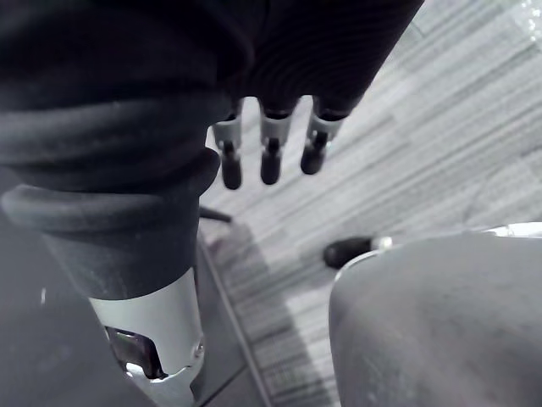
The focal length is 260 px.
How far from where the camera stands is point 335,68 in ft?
0.261

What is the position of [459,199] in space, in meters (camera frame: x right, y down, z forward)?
(0.390, -0.024, 0.503)

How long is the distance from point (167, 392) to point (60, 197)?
71mm

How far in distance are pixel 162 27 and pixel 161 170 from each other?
2.5 cm

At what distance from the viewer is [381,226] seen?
21.90 inches

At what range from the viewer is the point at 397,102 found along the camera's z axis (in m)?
0.554

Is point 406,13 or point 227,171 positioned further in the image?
point 227,171

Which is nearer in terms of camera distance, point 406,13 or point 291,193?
point 406,13

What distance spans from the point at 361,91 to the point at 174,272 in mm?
92

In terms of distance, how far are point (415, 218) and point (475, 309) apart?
18.23 inches

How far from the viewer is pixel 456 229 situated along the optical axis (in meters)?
0.504

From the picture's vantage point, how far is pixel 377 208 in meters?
0.561

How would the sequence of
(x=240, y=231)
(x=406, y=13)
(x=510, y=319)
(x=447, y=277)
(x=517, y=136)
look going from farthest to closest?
(x=240, y=231) → (x=517, y=136) → (x=447, y=277) → (x=510, y=319) → (x=406, y=13)

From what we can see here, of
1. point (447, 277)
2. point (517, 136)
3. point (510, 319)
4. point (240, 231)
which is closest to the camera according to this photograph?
point (510, 319)

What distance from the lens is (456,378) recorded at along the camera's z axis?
0.103 m

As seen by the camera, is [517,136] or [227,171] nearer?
[227,171]

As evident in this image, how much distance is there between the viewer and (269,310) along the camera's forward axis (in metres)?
0.649

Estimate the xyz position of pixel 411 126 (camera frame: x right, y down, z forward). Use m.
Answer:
(0.317, -0.181, 0.543)

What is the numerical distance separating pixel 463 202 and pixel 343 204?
0.228 meters

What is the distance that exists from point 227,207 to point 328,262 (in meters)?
0.311

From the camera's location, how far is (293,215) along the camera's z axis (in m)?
0.638

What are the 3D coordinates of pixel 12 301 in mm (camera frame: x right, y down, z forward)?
(-231, 83, 231)

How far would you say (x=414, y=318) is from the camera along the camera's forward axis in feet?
0.438
